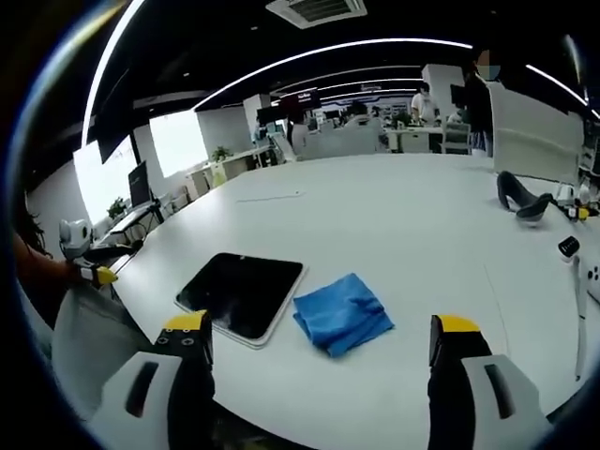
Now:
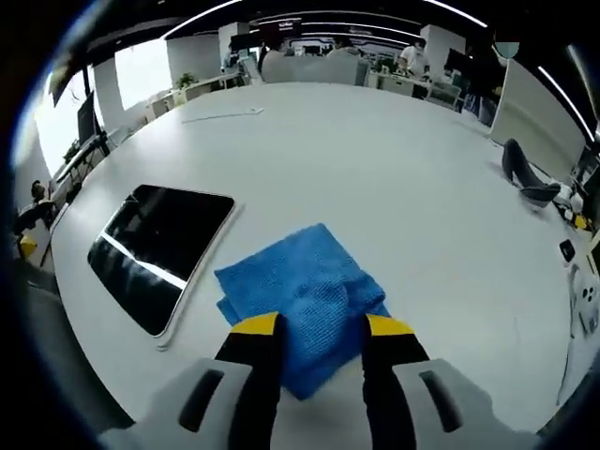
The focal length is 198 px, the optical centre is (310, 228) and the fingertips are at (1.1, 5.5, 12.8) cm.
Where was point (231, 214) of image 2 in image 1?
[302, 272]
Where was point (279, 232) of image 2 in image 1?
[332, 279]
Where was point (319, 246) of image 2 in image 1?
[351, 284]
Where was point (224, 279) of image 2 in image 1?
[297, 303]
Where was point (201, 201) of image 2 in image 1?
[277, 265]
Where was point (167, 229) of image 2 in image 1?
[254, 282]
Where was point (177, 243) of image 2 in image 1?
[264, 289]
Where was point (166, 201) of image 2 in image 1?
[247, 265]
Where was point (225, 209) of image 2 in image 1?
[296, 269]
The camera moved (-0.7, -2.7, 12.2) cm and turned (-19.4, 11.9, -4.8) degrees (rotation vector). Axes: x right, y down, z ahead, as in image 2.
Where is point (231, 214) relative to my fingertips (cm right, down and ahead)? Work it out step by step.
Same point in image 1: (302, 272)
Lens distortion: too large to triangulate
Estimated depth ≈ 18.4 cm
Right of the camera ≈ -7.8 cm
Down from the camera ≈ -1.4 cm
From the fingertips = (right, down, depth) - fingertips = (-7.8, -1.4, 18.4) - (1.1, 5.5, 12.8) = (-8.9, -6.9, 5.6) cm
Between the fingers? no
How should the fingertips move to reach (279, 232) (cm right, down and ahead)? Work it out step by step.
Same point in image 1: (332, 279)
Lens distortion: too large to triangulate
Estimated depth ≈ 17.7 cm
Right of the camera = (x - centre x) × depth / focal length = (279 - 310) × 17.7 / 198 = -2.8 cm
Down from the camera = (y - centre y) × depth / focal length = (232 - 228) × 17.7 / 198 = 0.4 cm
From the fingertips = (right, down, depth) - fingertips = (-2.8, 0.4, 17.7) - (1.1, 5.5, 12.8) = (-3.9, -5.1, 4.9) cm
Between the fingers? no
